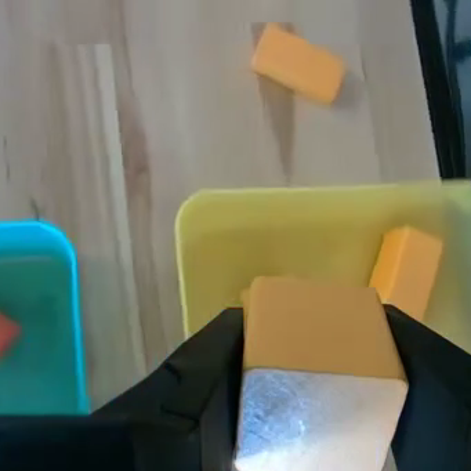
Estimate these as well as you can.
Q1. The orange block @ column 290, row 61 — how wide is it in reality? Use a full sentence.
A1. The real width of the orange block @ column 290, row 61 is roughly 3.4 cm.

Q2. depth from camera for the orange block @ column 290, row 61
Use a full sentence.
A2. In camera coordinates, the orange block @ column 290, row 61 has a depth of 30.2 cm.

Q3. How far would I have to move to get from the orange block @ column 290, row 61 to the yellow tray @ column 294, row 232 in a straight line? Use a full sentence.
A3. A straight line from the orange block @ column 290, row 61 to the yellow tray @ column 294, row 232 would be 11.6 cm long.

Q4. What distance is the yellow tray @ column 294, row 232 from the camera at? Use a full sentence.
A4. The distance from the camera to the yellow tray @ column 294, row 232 is 29.7 cm.

